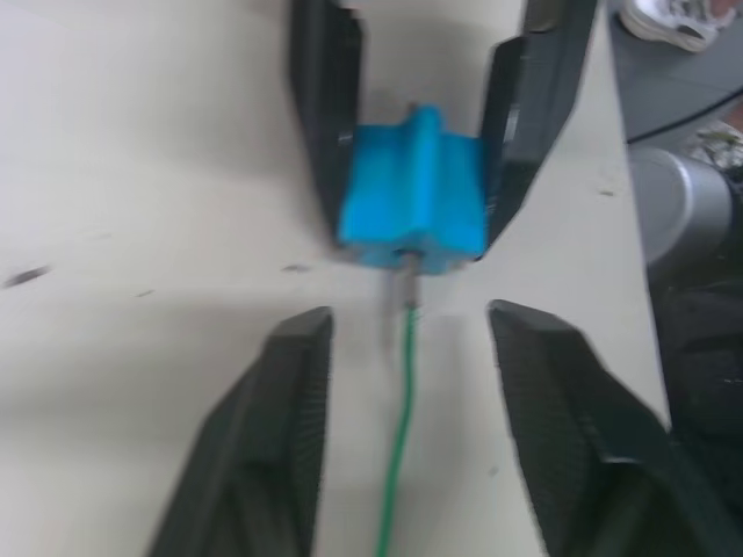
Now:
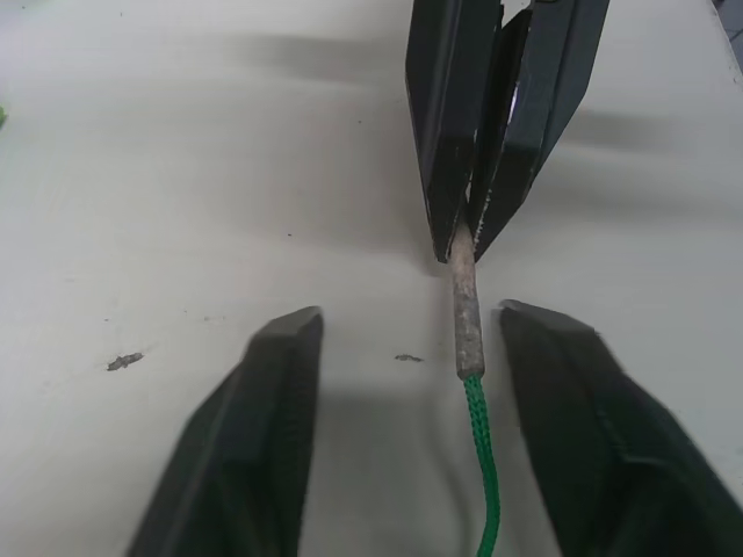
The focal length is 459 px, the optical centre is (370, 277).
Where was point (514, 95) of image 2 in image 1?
moved
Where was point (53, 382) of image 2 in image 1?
out of view
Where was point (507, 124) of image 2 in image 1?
moved
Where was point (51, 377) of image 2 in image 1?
out of view
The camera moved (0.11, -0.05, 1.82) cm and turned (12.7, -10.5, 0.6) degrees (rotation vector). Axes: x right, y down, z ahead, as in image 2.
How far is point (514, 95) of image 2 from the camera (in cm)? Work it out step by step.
Same point in image 1: it moved, so can't triangulate
Depth ≈ 7.4 cm
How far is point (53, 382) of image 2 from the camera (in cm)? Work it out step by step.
Same point in image 1: out of view, so can't triangulate
Depth ≈ 9.3 cm
